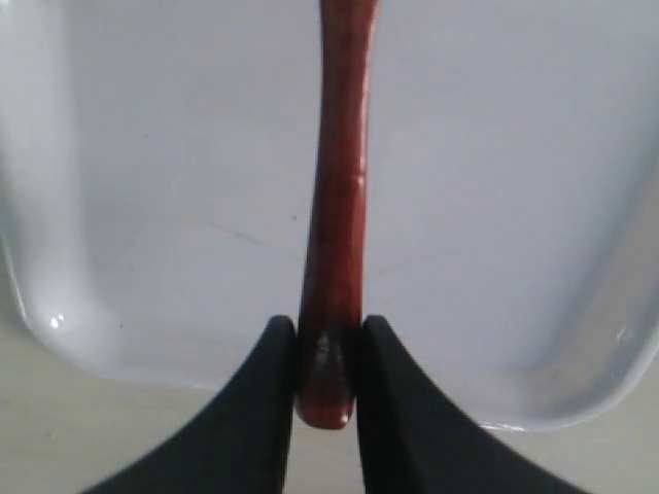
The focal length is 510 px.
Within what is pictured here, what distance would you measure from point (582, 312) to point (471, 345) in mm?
36

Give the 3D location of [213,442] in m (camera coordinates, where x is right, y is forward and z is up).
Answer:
(-0.016, 0.071, -0.030)

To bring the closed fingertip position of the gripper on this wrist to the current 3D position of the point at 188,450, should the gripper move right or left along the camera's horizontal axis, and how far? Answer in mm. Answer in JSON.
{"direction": "left", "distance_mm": 18}

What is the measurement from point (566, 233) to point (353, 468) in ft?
0.41

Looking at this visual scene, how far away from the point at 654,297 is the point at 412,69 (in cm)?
10.2

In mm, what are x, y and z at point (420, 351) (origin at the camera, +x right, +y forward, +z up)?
(32, 174, -44)

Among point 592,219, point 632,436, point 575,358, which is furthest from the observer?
point 632,436

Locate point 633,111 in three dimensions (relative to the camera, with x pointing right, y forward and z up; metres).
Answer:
(0.079, 0.132, 0.029)

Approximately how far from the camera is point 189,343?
0.17 meters

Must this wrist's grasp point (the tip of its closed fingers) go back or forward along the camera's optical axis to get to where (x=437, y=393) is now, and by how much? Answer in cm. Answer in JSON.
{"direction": "back", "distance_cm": 3.6}

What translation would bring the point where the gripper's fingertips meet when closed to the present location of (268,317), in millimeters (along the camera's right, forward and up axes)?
(-19, 48, 1)

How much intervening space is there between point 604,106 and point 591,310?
0.07 m

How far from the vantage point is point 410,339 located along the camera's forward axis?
0.562 ft

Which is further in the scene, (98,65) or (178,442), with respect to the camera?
(98,65)

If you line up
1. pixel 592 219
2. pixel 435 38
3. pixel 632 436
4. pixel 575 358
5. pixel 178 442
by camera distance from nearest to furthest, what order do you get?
pixel 178 442
pixel 435 38
pixel 592 219
pixel 575 358
pixel 632 436

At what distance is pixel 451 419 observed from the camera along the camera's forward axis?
7.7cm

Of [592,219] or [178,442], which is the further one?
[592,219]

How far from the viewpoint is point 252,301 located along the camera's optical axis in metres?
0.17

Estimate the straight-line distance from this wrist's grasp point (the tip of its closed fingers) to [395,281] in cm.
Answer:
4.7

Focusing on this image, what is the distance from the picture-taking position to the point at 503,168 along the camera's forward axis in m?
0.14

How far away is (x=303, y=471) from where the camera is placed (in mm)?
207

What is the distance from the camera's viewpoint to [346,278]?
10.5 centimetres

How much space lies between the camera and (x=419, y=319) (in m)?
0.17

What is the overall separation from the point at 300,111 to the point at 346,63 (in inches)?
1.19

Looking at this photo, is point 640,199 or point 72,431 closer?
point 640,199

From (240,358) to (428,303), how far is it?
68 millimetres

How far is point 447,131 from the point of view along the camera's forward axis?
136 mm
